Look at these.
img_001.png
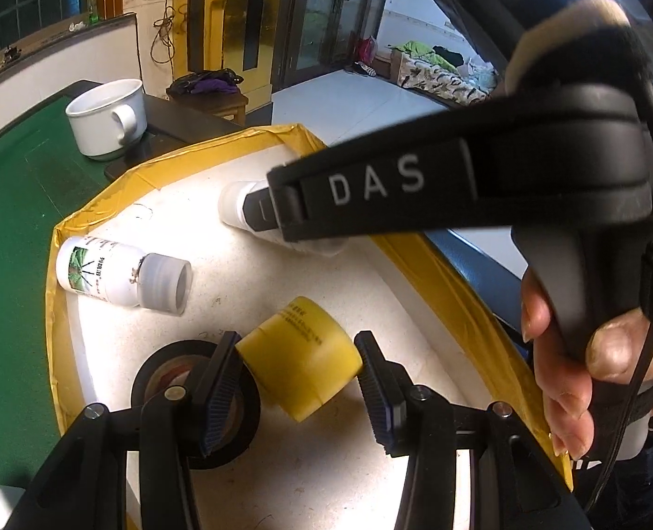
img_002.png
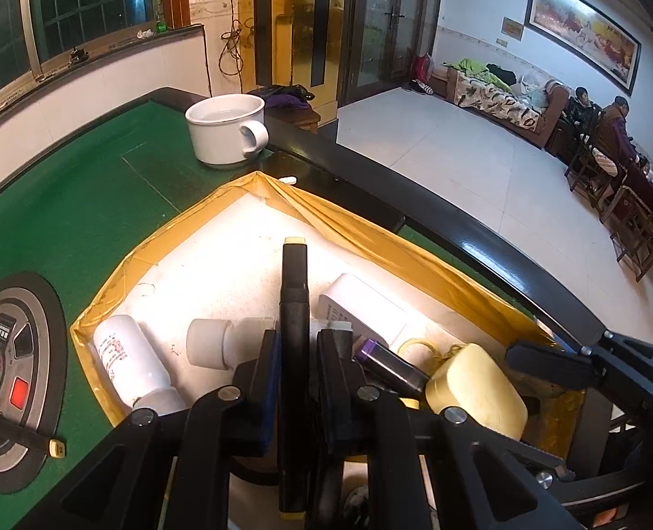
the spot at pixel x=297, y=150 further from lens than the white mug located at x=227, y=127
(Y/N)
Y
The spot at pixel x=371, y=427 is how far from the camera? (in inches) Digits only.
2.8
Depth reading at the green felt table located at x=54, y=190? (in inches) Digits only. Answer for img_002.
10.2
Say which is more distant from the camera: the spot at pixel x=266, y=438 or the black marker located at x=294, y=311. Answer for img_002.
black marker located at x=294, y=311
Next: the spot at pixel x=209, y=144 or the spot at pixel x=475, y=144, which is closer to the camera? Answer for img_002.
spot at pixel x=209, y=144
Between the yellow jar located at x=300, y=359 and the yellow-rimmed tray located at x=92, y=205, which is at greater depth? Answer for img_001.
yellow-rimmed tray
